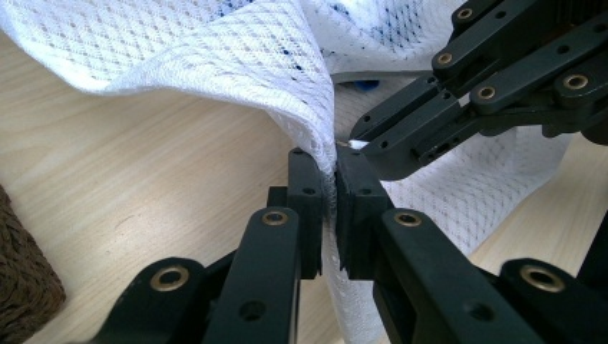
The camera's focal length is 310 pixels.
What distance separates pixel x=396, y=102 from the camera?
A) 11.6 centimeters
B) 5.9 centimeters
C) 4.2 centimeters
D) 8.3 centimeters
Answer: A
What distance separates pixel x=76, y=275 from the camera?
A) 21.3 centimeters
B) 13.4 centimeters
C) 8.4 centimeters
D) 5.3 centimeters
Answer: B
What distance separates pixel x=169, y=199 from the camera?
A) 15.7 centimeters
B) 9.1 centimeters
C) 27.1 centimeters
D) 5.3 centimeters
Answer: A
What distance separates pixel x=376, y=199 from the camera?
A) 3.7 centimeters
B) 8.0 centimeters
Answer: B
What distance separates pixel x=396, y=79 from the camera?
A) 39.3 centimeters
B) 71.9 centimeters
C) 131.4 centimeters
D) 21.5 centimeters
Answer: D
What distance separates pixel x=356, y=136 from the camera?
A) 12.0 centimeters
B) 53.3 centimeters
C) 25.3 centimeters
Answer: A
